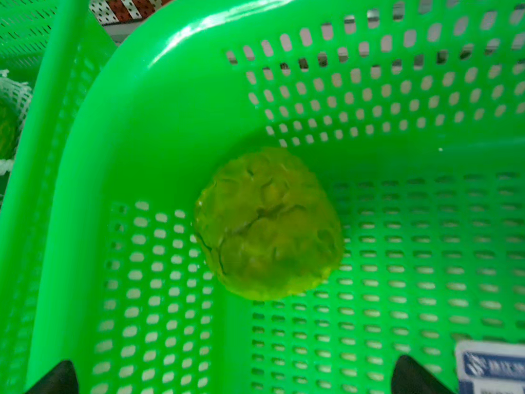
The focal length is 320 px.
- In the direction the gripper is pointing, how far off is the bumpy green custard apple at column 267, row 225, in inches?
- roughly 1.7 in
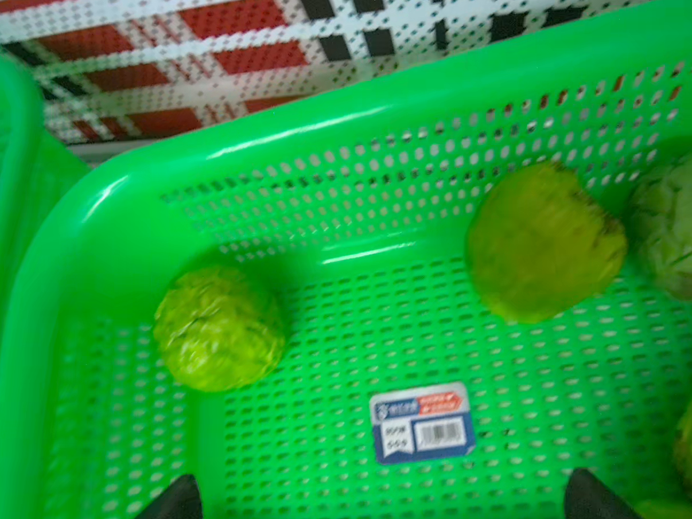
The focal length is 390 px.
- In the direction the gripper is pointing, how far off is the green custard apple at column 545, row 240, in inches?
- roughly 3.5 in
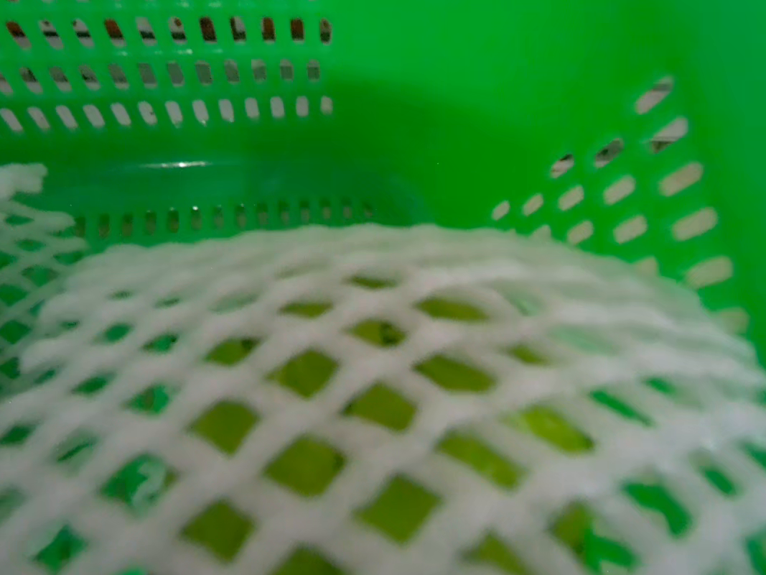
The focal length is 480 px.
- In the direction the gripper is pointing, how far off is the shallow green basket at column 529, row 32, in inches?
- roughly 1.9 in
